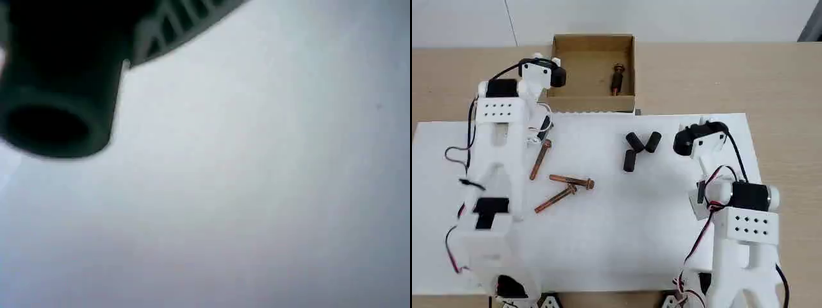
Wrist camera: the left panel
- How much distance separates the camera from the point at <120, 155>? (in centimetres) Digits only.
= 19.8
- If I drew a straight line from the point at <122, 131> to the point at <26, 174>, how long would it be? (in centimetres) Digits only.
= 6.9
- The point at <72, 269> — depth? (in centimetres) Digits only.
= 20.7
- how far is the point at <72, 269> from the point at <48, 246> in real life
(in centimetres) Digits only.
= 2.3
